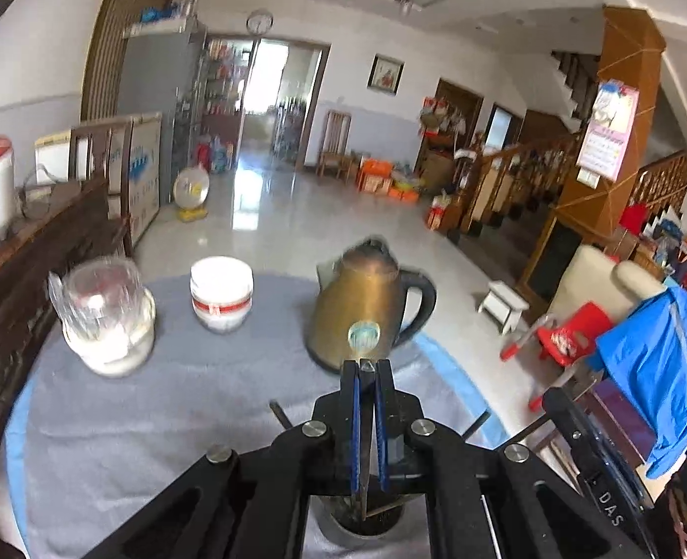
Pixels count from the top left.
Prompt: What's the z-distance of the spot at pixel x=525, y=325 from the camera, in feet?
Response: 6.3 feet

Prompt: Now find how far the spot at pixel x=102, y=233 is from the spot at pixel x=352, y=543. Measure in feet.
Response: 3.1 feet

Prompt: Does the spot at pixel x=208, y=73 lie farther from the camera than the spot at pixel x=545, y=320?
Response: yes

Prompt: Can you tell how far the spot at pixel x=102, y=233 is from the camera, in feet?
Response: 2.2 feet

